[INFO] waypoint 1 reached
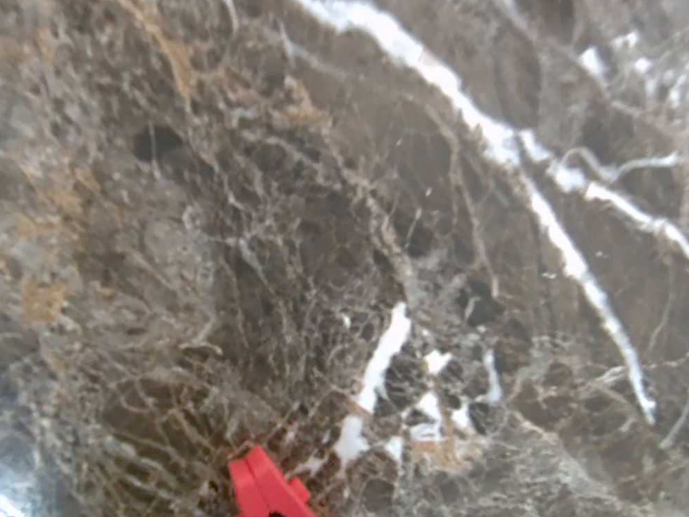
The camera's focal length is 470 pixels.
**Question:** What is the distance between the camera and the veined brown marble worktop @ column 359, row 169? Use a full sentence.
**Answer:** The veined brown marble worktop @ column 359, row 169 sits 11.7 cm from the camera.

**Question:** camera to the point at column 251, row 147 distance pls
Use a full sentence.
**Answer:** Relative to the camera, the point at column 251, row 147 sits at a depth of 10.7 cm.

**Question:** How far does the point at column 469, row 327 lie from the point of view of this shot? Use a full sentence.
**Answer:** The distance from the camera to the point at column 469, row 327 comes out to 12.6 cm.

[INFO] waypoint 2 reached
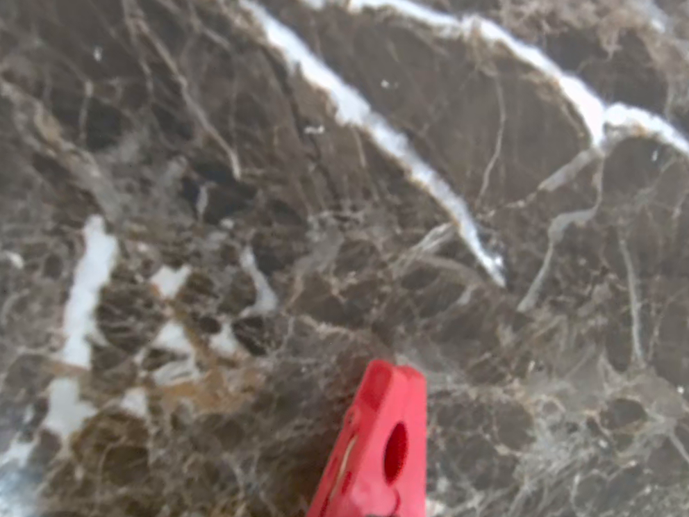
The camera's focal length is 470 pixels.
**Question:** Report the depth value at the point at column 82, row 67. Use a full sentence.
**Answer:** The point at column 82, row 67 lies at roughly 8.3 cm from the camera.

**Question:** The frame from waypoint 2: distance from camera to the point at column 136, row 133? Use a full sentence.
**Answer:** From the lens, the point at column 136, row 133 is about 8.7 cm away.

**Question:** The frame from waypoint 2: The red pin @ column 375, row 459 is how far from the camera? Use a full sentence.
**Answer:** The distance from the camera to the red pin @ column 375, row 459 comes out to 9.0 cm.

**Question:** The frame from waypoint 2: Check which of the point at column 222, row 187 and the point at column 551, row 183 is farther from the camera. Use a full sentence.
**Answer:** For the point at column 222, row 187 versus the point at column 551, row 183, the deeper object is the point at column 551, row 183.

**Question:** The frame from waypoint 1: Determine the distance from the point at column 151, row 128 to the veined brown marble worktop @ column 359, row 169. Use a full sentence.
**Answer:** The 3D distance between the point at column 151, row 128 and the veined brown marble worktop @ column 359, row 169 comes to 4.9 cm.

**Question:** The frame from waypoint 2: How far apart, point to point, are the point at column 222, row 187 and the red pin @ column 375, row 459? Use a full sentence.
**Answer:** As the crow flies, the point at column 222, row 187 to the red pin @ column 375, row 459 is 5.9 cm.

